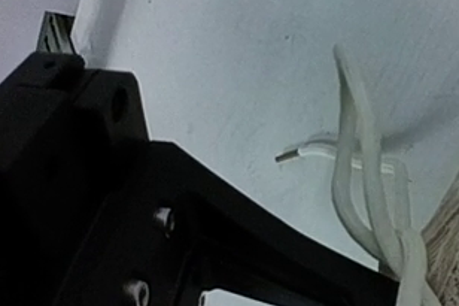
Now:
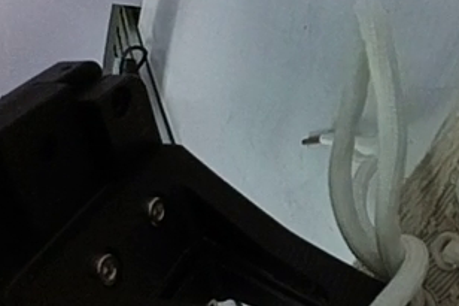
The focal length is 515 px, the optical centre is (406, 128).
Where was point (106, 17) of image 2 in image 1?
[36, 25]
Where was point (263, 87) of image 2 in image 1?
[232, 96]
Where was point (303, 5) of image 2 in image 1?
[284, 15]
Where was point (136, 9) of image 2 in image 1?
[68, 18]
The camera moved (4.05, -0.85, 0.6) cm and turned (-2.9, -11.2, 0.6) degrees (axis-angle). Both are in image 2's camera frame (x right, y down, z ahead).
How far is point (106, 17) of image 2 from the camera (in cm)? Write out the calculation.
Same point in image 1: (36, 25)
Lens distortion: too large to triangulate
Depth by eye ≈ 57.2 cm
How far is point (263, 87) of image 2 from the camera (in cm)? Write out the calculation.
Same point in image 1: (232, 96)
Lens distortion: too large to triangulate
Depth by eye ≈ 29.3 cm
